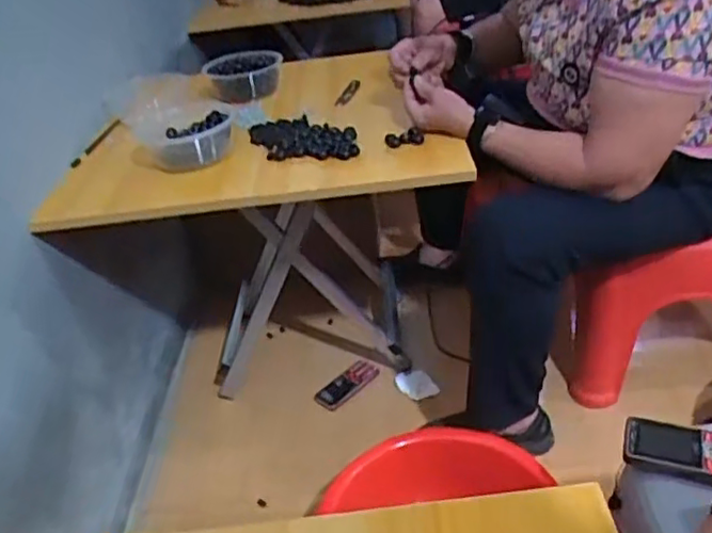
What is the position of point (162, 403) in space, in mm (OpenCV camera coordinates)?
(-376, 267, 1314)

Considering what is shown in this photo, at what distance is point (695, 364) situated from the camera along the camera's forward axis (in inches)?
47.75

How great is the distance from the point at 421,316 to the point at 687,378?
1.847 feet

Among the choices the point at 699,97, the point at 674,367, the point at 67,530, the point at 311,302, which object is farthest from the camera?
the point at 311,302

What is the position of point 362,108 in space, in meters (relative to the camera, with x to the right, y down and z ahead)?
(0.011, -0.259, 1.090)

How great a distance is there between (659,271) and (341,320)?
2.175 ft

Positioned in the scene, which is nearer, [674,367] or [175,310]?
[674,367]

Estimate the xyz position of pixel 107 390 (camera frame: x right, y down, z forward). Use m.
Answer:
(-0.396, 0.198, 1.078)

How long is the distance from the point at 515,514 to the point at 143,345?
0.95 m

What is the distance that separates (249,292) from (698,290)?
34.44 inches

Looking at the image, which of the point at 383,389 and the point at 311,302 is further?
the point at 311,302

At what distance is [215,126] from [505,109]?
0.42 metres

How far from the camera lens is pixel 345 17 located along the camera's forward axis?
6.155 feet

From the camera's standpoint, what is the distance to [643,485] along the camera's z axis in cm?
66.2

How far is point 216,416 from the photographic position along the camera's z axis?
127.3 cm

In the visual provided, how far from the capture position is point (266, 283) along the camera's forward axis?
54.25 inches

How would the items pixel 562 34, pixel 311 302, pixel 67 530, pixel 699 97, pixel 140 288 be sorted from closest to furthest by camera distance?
pixel 699 97, pixel 562 34, pixel 67 530, pixel 311 302, pixel 140 288

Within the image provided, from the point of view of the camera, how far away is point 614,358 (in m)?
1.15

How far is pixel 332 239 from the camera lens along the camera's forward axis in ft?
4.50

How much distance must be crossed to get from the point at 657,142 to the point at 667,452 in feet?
1.21

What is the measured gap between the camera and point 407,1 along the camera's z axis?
1846 millimetres

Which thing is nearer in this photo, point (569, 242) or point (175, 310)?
point (569, 242)

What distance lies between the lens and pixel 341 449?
1173mm
